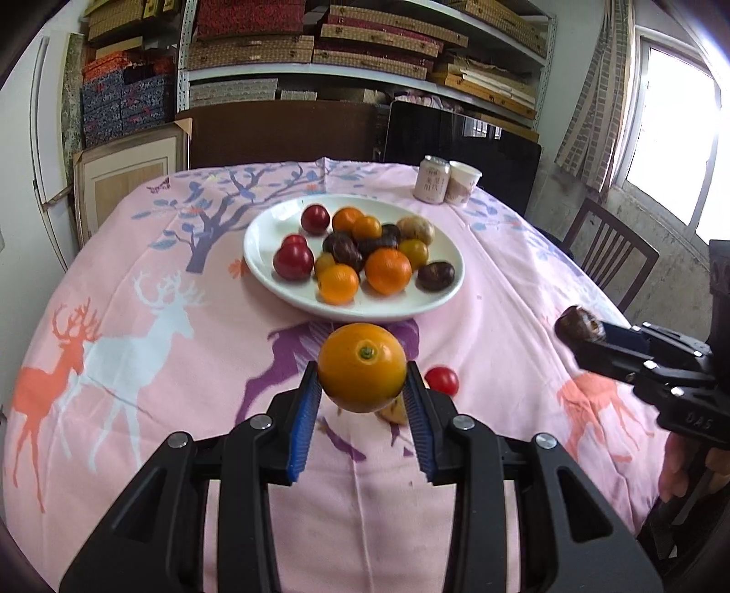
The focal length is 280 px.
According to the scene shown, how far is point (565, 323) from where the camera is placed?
135 millimetres

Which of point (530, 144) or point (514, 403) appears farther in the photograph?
point (530, 144)

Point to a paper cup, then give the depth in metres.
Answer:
[463, 181], 0.509 metres

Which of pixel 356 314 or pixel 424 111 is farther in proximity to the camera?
pixel 424 111

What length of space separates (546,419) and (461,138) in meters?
1.313

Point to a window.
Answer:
(675, 132)

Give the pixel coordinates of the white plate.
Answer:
[274,283]

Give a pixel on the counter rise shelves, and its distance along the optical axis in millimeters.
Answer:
(365, 74), 938 millimeters

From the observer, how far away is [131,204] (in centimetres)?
39.0

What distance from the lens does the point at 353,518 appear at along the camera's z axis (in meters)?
0.137

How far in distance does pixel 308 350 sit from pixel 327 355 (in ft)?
0.439

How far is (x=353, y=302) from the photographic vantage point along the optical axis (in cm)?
27.4

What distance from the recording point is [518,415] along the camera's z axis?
0.206m

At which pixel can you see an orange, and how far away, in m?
(362, 366), 0.096 m

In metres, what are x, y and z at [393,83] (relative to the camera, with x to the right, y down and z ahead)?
(0.148, -1.004, 1.011)

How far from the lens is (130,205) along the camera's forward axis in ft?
1.258

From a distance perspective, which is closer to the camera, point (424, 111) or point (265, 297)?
point (265, 297)

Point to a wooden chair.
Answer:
(612, 256)

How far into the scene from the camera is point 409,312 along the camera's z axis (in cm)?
23.5

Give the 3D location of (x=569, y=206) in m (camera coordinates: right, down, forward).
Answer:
(1.210, -0.544, 1.236)

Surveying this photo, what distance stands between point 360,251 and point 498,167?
4.516ft

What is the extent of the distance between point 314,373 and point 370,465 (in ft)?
0.347

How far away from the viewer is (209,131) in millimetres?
893
